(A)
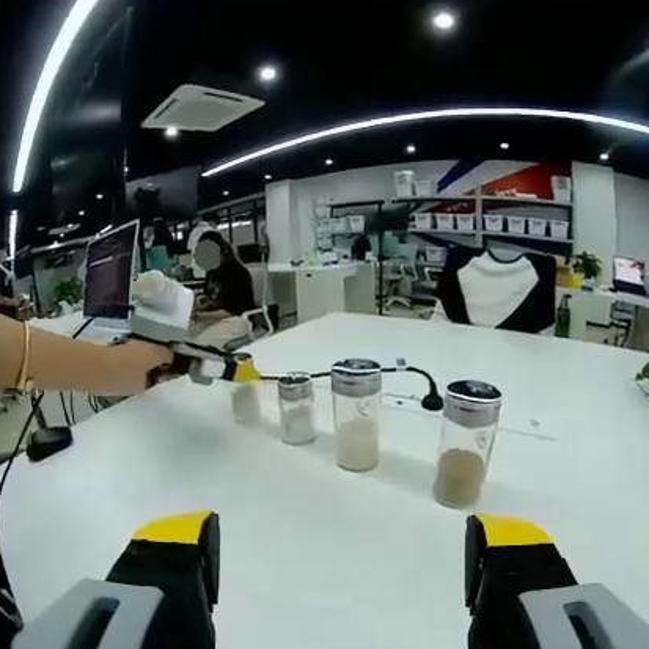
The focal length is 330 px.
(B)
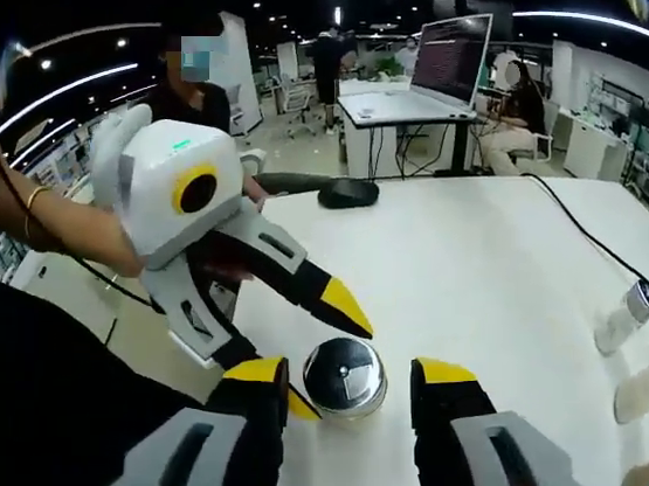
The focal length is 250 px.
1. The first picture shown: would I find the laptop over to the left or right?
Left.
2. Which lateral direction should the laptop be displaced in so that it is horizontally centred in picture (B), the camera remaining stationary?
Left.
